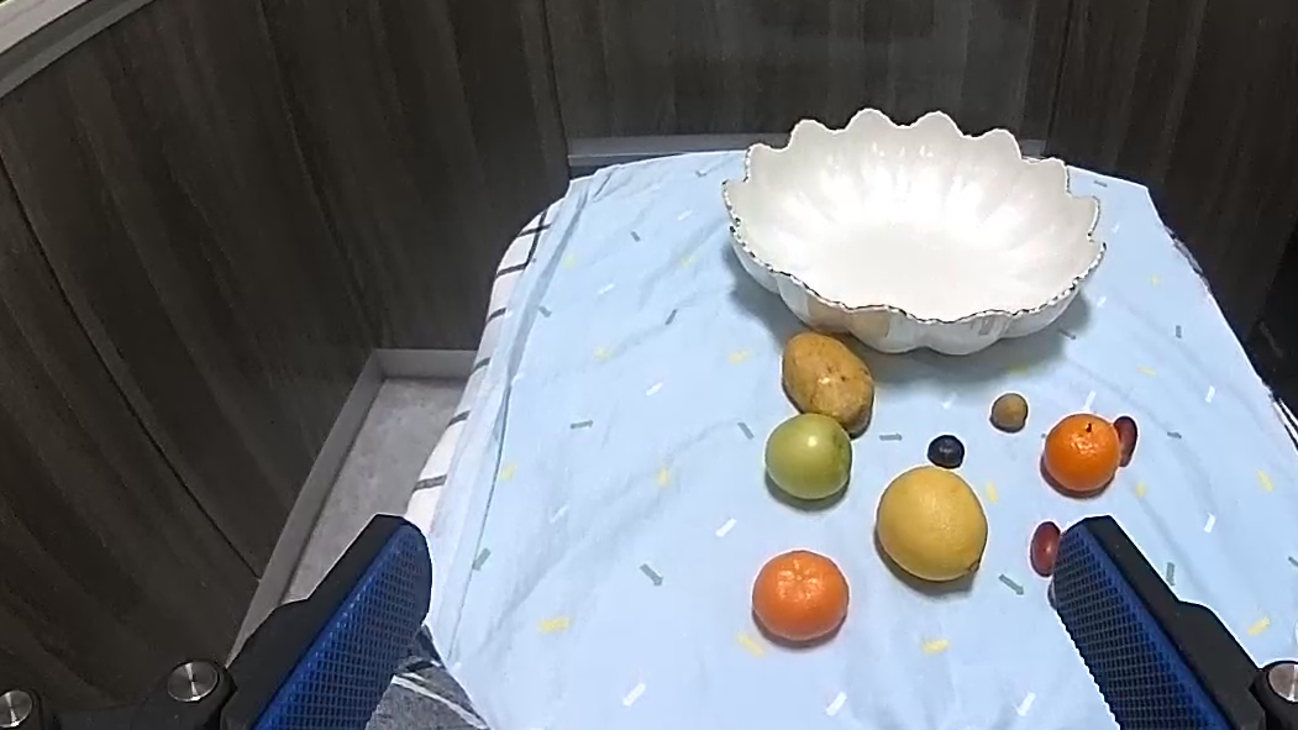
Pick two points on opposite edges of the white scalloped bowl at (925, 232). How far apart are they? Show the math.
Actual size ≈ 27.2 cm
Opposite edges: (731, 224), (1099, 238)
Size in the image = √((1099 - 731)² + (238 - 224)²) = 368 px
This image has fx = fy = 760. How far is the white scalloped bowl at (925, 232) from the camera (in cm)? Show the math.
Depth = focal length · actual size / size in the image = 760 · 27.2 / 368 = 56.2 cm
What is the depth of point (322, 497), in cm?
93.3
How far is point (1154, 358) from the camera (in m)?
0.480
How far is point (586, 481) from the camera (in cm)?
42.3
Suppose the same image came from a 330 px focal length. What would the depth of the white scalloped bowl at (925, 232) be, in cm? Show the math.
Depth = focal length · actual size / size in the image = 330 · 27.2 / 368 = 24.4 cm
